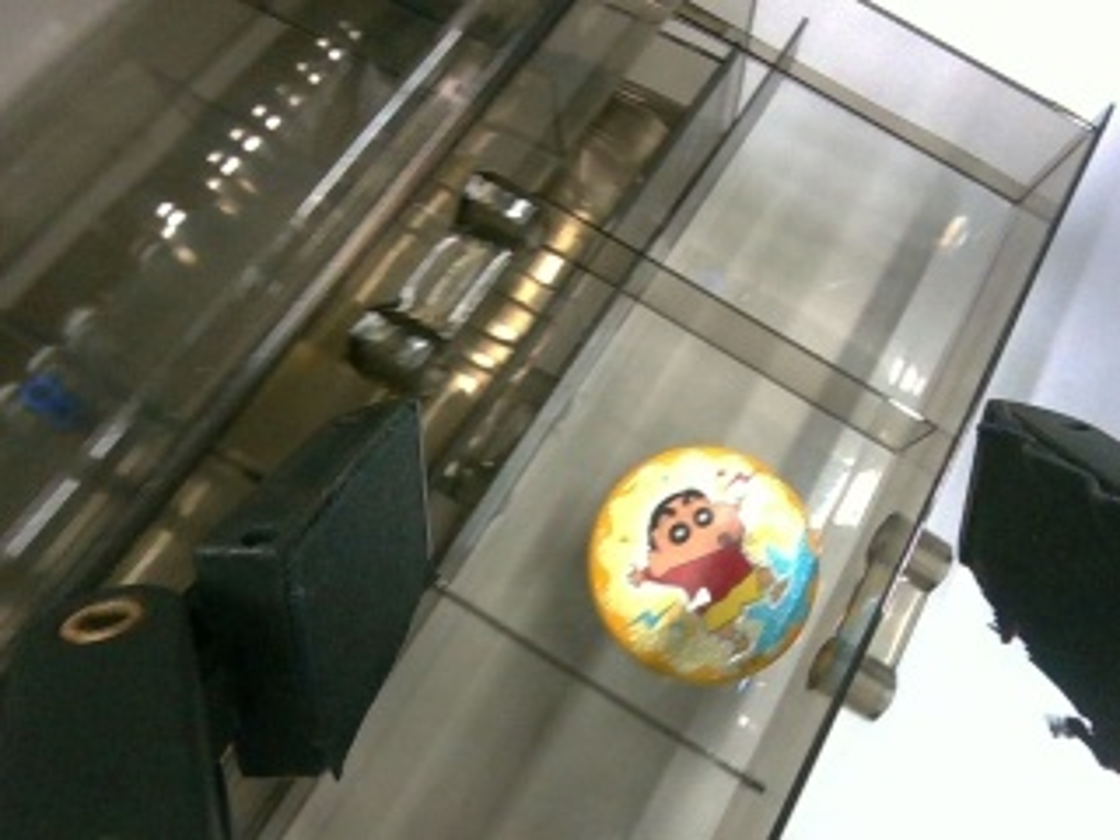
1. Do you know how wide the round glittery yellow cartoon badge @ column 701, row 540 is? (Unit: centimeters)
4.2 centimeters
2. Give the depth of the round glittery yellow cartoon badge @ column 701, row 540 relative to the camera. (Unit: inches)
5.5 inches
